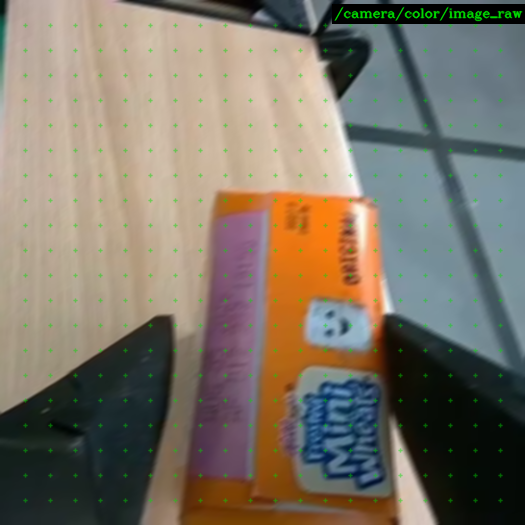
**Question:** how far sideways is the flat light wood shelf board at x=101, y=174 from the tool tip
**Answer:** left: 80 mm

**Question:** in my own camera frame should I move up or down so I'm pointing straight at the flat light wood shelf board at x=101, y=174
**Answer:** up

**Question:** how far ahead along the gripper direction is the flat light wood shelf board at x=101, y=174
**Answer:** 140 mm

